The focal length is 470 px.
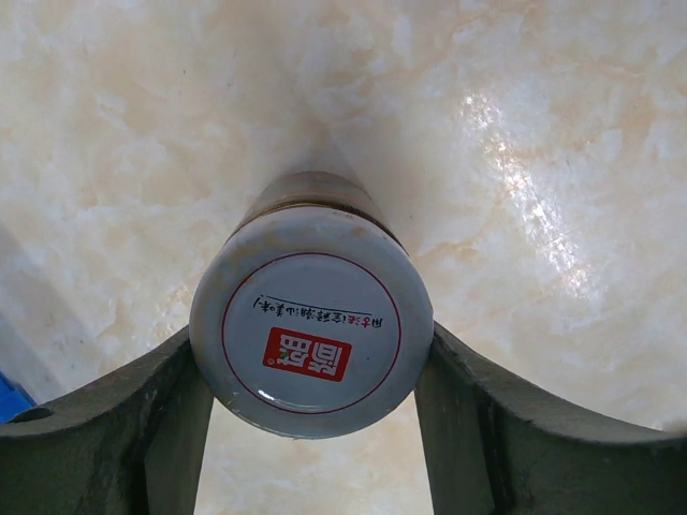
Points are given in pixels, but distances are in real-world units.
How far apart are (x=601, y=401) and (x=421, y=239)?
0.12 metres

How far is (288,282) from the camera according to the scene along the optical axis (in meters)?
0.11

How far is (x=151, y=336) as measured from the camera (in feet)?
0.77

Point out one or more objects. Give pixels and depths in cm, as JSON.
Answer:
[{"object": "white cap", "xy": [311, 323], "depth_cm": 11.4}]

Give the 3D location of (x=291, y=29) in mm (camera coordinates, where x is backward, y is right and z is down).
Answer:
(-186, -21, -92)

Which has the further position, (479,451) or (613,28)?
(613,28)

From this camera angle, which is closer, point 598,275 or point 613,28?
point 613,28

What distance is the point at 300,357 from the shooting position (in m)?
0.12

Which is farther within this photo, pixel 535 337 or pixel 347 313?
pixel 535 337

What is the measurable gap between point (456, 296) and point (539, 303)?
3.6 centimetres

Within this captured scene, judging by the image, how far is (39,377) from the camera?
25.2 centimetres

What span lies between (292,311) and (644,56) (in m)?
0.17

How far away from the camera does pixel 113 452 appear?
2.74 inches

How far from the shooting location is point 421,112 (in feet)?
0.62

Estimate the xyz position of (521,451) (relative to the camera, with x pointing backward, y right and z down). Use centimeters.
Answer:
(-6.8, 2.6, 2.8)

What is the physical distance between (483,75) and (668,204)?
0.298 ft

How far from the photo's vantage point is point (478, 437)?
0.09 metres

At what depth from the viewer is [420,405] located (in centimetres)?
13.7
